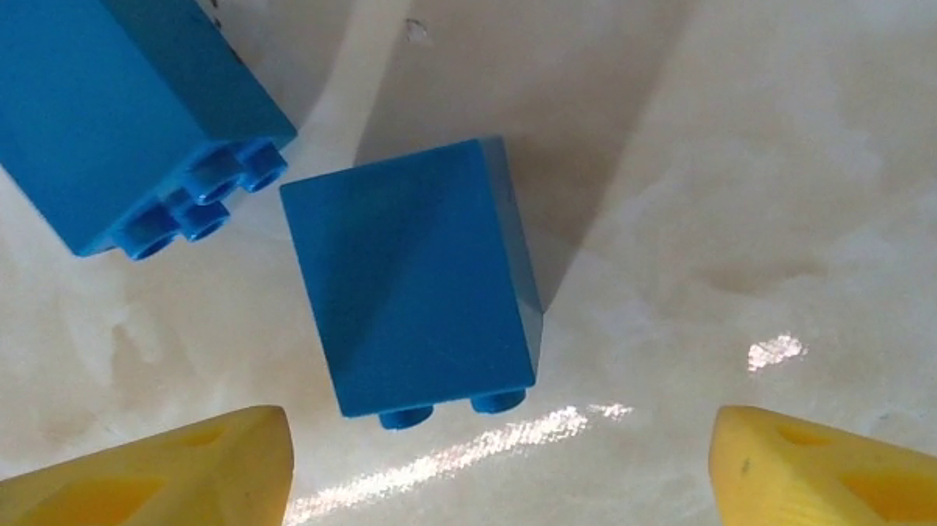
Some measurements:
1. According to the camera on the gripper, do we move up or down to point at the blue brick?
up
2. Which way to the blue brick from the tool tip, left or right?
left
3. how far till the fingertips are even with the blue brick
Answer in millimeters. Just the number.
11
